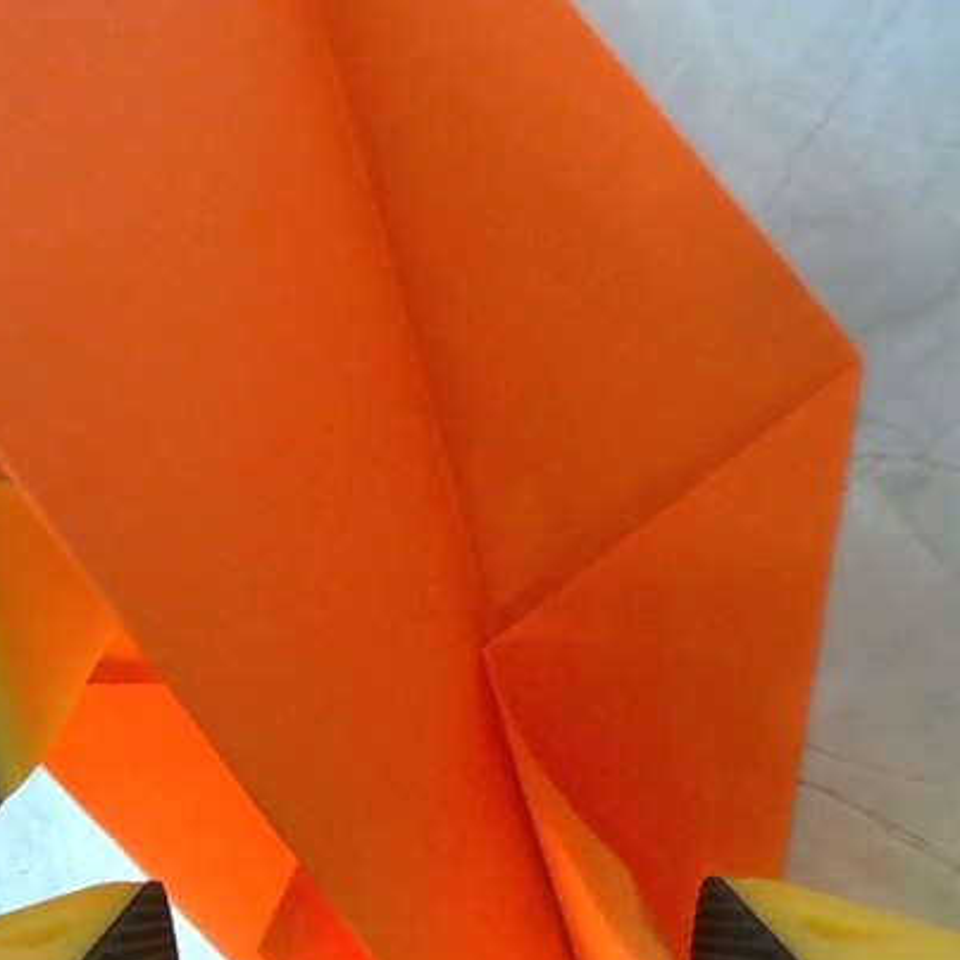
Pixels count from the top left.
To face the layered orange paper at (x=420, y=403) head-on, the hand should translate 0 centimetres to the left and 4 centimetres up.
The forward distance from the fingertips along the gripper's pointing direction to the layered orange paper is 4 centimetres.
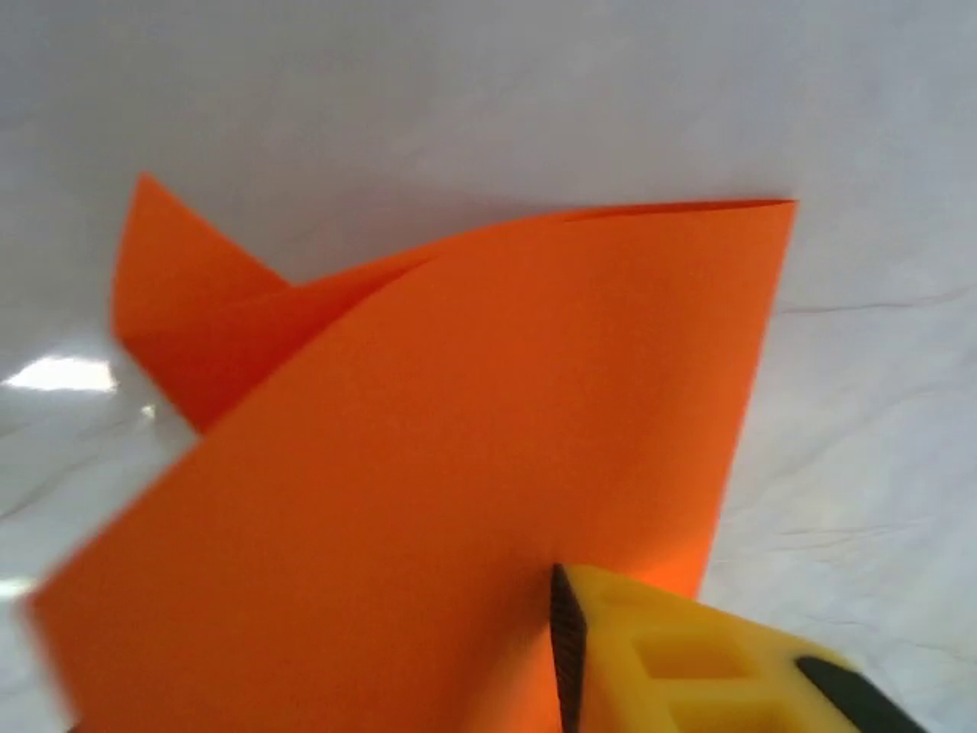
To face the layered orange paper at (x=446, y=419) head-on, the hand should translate 1 centimetre to the left and 3 centimetres up.
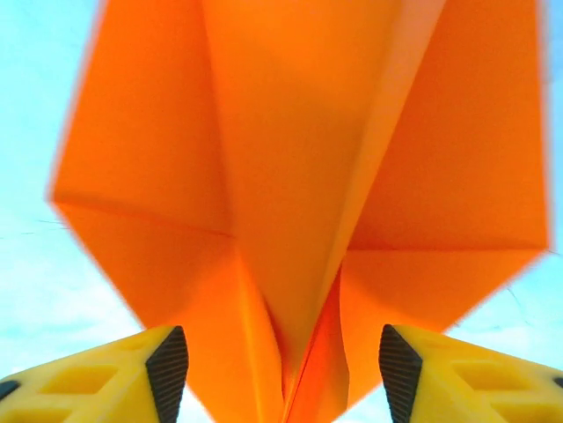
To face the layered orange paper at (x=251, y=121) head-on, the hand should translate 1 centimetre to the left and 5 centimetres up.
